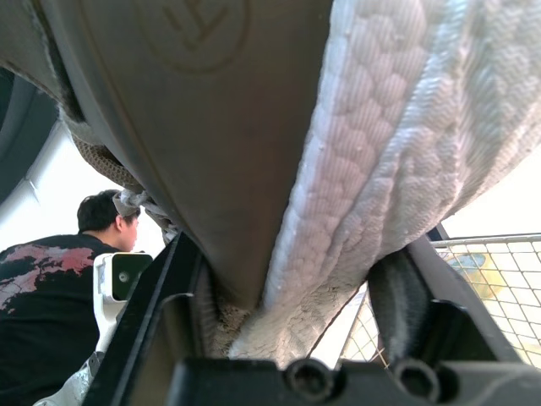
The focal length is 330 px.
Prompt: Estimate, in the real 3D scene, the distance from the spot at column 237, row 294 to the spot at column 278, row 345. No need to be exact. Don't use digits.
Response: thirty-one millimetres

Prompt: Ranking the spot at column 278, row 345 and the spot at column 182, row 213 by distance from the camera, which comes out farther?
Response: the spot at column 278, row 345

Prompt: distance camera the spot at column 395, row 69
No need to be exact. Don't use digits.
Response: fifty-six millimetres

